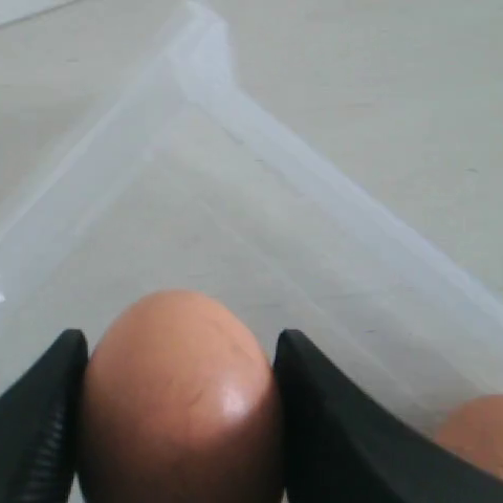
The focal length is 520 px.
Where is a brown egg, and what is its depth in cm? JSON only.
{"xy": [181, 424], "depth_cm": 8.6}
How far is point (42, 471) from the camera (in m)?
0.084
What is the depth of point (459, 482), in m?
0.064
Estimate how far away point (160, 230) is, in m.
0.282
